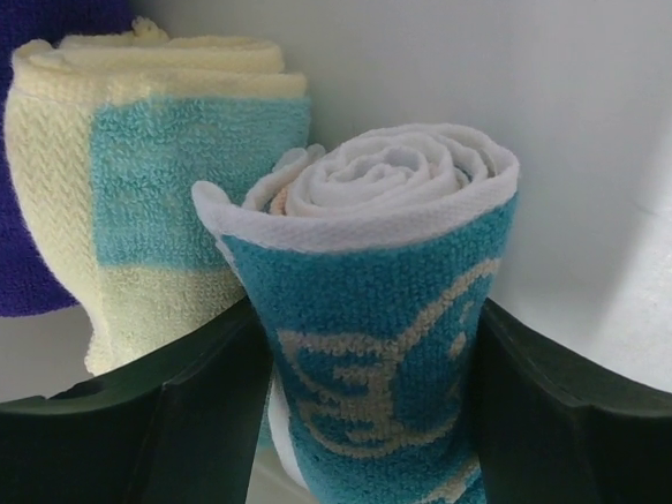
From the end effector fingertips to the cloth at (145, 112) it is 3.2 inches.
